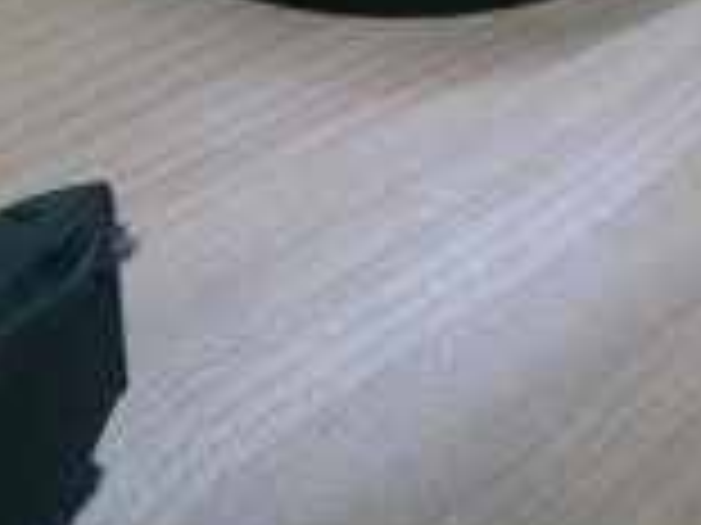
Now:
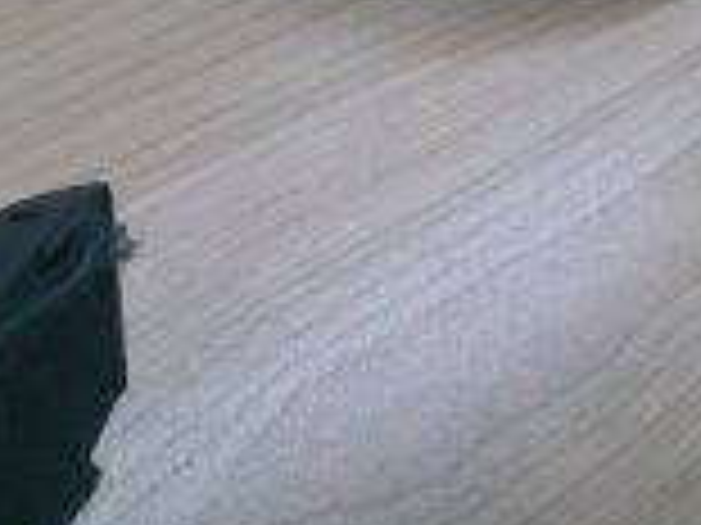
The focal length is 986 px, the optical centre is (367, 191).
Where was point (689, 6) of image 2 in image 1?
[646, 33]
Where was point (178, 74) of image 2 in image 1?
[102, 125]
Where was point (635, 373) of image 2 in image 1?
[587, 445]
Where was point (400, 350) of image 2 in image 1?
[334, 428]
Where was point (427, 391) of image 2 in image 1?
[363, 474]
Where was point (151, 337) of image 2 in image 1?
hidden
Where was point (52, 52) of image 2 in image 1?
out of view
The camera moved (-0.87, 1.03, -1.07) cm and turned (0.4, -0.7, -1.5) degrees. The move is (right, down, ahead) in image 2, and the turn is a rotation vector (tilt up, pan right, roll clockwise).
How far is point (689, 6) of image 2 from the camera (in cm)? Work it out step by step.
Same point in image 1: (646, 33)
Lens distortion: small
Without the rotation = (646, 33) rotated by (-0.4, 0.7, 1.5) degrees = (663, 47)
Parallax in y = 47 - 6 = 41 px
Pixels from centre = 47 - 191 = -144 px
Depth = (focal length × move down - pixels from centre × move ahead) / parallax = (986 × 1.03 - (-144) × (-1.07)) / 41 = (1015.58 - 154.08) / 41 = 861.5 / 41 = 21.0 cm
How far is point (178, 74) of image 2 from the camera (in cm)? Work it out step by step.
Same point in image 1: (102, 125)
Lens distortion: small
Without the rotation = (102, 125) rotated by (-0.4, 0.7, 1.5) degrees = (117, 125)
Parallax in x = 117 - 178 = -61 px
Pixels from centre = 117 - 367 = -250 px
Depth = (focal length × move right - pixels from centre × move ahead) / parallax = (986 × (-0.87) - (-250) × (-1.07)) / (-61) = (-857.82 - 267.5) / (-61) = -1125.32 / (-61) = 18.4 cm
